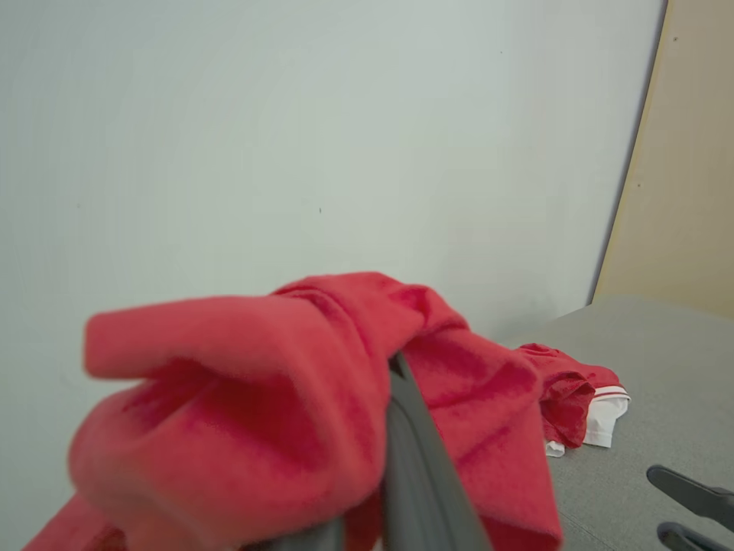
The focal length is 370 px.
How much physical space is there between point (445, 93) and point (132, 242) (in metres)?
0.677

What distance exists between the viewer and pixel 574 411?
0.472 metres

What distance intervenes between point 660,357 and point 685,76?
1130 mm

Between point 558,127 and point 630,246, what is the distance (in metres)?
0.640

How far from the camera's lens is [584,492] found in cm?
43.1

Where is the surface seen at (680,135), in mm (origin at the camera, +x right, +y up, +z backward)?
(1082, 486, -1305)

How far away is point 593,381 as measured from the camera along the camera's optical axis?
1.782ft

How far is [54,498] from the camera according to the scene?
19.57 inches

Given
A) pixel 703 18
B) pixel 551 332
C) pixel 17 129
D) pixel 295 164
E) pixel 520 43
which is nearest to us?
pixel 17 129

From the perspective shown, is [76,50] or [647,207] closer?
[76,50]

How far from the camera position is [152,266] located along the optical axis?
0.523 meters

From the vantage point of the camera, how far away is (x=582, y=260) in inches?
60.43

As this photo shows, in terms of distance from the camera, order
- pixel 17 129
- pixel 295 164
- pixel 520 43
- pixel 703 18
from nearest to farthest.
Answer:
pixel 17 129 < pixel 295 164 < pixel 520 43 < pixel 703 18

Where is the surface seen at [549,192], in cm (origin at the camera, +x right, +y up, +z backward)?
(57.9, 26.3, -121.1)

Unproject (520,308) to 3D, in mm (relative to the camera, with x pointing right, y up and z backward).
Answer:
(525, -112, -1292)

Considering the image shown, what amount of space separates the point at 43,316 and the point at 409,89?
0.718 m

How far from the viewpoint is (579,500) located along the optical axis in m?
0.424

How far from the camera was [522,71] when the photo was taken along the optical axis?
96.4cm

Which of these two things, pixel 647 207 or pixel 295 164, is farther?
pixel 647 207

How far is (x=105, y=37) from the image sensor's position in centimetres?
42.9

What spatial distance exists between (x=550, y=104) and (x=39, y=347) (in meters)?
1.274

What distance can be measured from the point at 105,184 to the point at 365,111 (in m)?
0.447

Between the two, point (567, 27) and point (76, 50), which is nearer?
point (76, 50)
